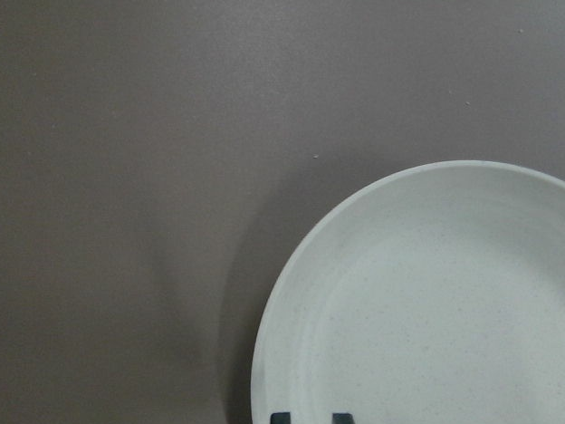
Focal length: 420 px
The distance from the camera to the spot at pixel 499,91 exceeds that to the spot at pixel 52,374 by 4.5 inches.
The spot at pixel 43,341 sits 6.7 inches from the camera.
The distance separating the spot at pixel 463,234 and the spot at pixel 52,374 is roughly 8.1 inches.
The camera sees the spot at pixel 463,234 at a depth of 9.0 inches.
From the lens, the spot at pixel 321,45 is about 9.7 inches away.
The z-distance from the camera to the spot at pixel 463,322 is 8.7 inches.
